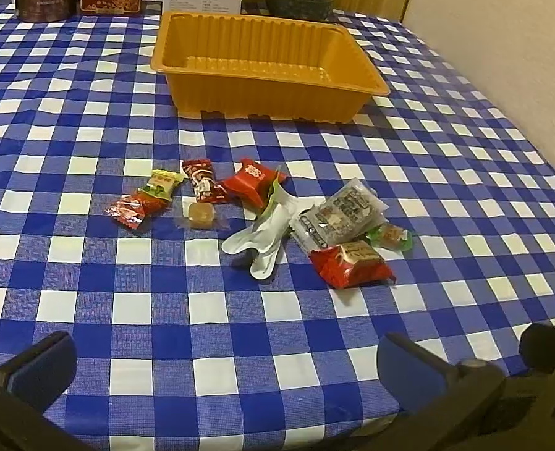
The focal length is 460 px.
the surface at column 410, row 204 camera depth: 46.5 cm
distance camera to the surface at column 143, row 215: 36.2 cm
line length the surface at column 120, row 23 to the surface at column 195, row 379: 63.3 cm
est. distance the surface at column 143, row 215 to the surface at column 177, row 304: 8.5 cm
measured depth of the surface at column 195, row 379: 28.4 cm
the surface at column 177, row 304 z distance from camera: 32.3 cm
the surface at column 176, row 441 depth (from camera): 25.0 cm
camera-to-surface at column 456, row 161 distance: 54.9 cm
